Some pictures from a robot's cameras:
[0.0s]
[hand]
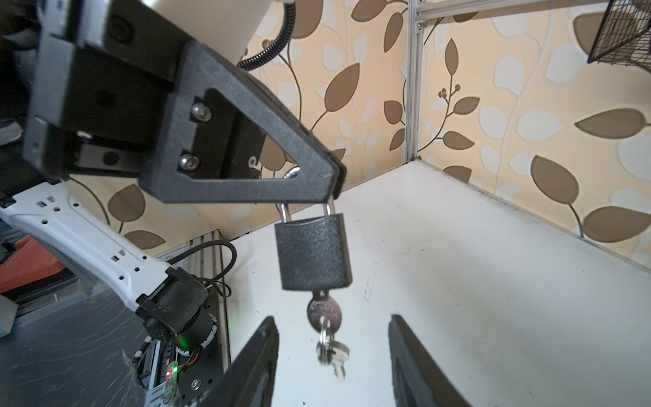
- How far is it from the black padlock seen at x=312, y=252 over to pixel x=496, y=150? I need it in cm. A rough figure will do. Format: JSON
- {"answer_cm": 69}
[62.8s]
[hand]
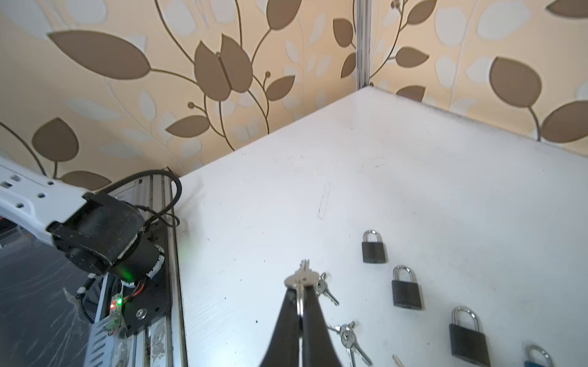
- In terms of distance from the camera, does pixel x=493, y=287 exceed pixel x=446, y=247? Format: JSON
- {"answer": false}
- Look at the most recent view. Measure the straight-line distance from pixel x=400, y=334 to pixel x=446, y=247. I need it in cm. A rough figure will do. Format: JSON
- {"answer_cm": 14}
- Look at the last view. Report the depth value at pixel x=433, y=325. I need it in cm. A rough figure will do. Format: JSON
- {"answer_cm": 25}
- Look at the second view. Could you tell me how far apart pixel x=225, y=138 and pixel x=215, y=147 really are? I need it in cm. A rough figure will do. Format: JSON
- {"answer_cm": 4}
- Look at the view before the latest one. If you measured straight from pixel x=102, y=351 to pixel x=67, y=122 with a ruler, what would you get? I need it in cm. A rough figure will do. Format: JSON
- {"answer_cm": 59}
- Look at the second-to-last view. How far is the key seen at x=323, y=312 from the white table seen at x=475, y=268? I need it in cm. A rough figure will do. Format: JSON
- {"answer_cm": 47}
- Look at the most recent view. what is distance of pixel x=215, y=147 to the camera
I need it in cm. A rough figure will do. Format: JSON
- {"answer_cm": 65}
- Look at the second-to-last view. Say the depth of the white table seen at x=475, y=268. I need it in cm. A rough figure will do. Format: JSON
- {"answer_cm": 46}
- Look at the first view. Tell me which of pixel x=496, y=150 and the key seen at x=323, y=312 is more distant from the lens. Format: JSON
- {"answer": "pixel x=496, y=150"}
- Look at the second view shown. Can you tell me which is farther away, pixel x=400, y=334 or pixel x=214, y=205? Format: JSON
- {"answer": "pixel x=214, y=205"}
